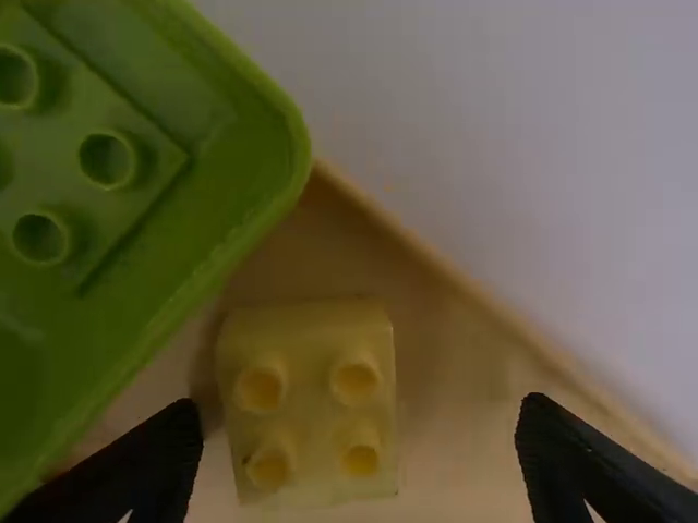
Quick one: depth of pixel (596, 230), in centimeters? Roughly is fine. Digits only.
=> 10
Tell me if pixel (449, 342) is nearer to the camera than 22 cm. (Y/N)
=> Y.
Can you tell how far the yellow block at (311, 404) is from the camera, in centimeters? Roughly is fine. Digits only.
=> 8
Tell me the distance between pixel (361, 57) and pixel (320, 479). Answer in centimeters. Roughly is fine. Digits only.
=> 9
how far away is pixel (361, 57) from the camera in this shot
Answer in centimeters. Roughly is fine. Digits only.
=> 9
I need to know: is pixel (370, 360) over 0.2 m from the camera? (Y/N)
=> N.
